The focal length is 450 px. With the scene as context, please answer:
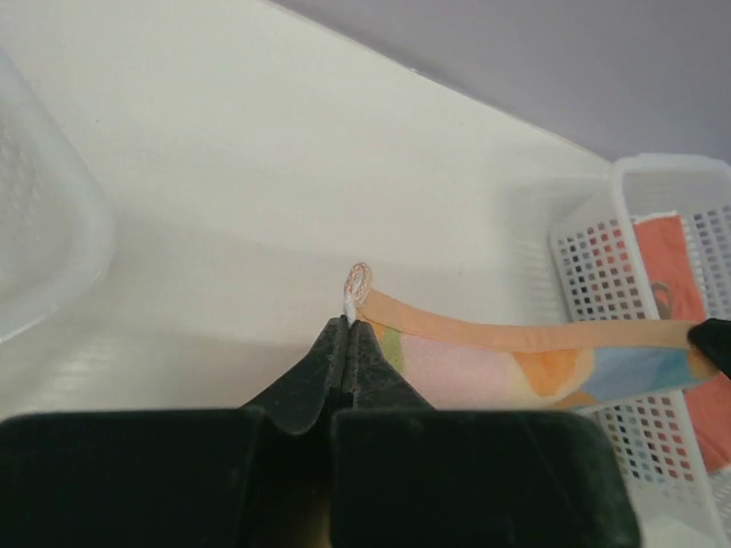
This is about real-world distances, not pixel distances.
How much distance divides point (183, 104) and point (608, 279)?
375 mm

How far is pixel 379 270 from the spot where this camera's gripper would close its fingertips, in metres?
0.212

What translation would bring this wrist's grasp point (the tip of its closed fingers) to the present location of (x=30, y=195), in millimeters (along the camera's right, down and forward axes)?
(-139, -52, 40)

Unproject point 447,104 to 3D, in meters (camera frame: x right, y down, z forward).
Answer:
(0.078, -0.174, 0.440)

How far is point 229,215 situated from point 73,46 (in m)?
0.139

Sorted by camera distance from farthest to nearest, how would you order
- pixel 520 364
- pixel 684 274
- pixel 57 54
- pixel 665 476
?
pixel 684 274, pixel 665 476, pixel 57 54, pixel 520 364

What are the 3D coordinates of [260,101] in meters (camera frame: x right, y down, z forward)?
(-0.081, -0.136, 0.337)

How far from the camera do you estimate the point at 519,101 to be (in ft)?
1.545

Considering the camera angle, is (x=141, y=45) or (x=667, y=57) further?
(x=667, y=57)

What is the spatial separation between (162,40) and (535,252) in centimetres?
37.7

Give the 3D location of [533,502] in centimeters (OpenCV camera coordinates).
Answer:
(1.1, 1.5, 3.0)

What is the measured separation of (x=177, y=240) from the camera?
28.6 centimetres

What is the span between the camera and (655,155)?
414mm

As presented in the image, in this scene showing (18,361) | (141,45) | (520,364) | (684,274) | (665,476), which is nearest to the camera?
(520,364)

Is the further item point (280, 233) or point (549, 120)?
point (549, 120)

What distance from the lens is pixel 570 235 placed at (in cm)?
44.0

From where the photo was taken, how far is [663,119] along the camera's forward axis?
1.614ft

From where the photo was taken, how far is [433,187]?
1.336 ft

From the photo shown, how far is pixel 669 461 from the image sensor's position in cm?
37.0

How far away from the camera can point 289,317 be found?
1.027 ft

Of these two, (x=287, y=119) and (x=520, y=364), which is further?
(x=287, y=119)

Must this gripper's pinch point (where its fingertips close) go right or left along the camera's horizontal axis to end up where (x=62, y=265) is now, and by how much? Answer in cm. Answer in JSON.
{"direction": "left", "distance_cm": 10.9}

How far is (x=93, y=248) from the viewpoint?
0.564 ft

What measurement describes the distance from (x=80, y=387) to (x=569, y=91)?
490mm

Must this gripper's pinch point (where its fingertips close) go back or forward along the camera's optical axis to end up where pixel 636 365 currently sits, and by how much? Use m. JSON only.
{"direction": "forward", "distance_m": 0.081}

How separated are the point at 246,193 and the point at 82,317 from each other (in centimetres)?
12.9

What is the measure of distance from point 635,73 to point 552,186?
0.130 meters
